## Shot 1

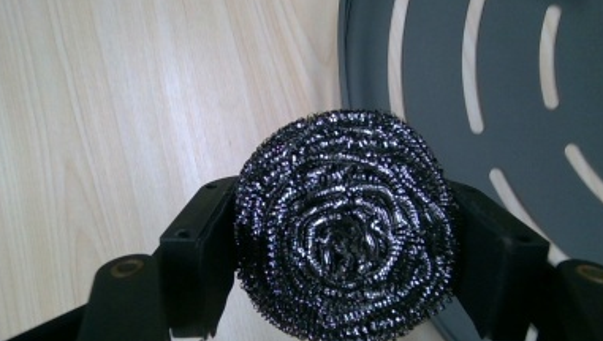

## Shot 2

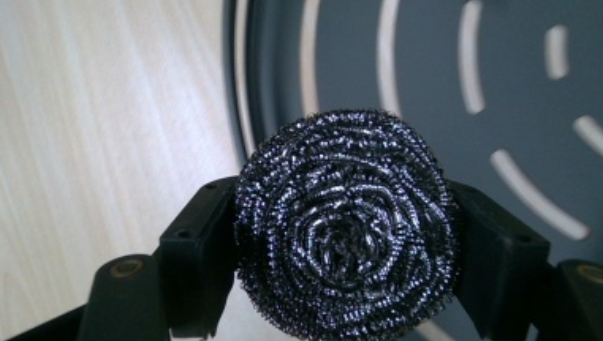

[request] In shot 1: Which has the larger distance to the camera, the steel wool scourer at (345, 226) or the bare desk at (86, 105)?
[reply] The bare desk.
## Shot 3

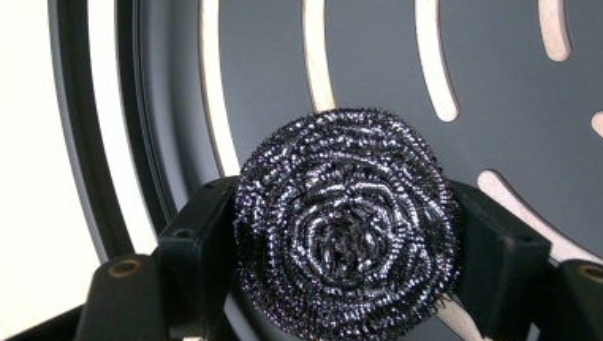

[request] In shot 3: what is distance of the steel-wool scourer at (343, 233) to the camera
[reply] 7.0 centimetres.
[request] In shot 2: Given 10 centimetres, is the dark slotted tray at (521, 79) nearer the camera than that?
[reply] No.
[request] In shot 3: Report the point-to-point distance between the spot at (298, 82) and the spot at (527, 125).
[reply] 8.0 centimetres.
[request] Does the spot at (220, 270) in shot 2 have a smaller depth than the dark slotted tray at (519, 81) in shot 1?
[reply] Yes.
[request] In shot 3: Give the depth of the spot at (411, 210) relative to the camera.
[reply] 7.0 centimetres.
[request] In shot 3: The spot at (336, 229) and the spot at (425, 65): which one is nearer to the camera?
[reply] The spot at (336, 229).
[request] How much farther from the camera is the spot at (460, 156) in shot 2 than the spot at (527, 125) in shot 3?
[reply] 5.2 centimetres.
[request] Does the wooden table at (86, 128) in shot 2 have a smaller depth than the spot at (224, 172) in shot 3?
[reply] No.
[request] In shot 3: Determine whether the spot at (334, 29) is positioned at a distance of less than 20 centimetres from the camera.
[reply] Yes.
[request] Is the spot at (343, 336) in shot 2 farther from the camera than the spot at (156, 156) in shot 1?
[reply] No.
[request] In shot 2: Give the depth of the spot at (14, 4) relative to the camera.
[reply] 20.6 centimetres.
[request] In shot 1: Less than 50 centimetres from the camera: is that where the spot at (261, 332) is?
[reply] Yes.
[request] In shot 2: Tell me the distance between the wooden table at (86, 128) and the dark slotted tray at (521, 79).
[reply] 23.2 centimetres.
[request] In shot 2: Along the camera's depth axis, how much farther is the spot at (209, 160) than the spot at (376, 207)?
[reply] 11.3 centimetres.
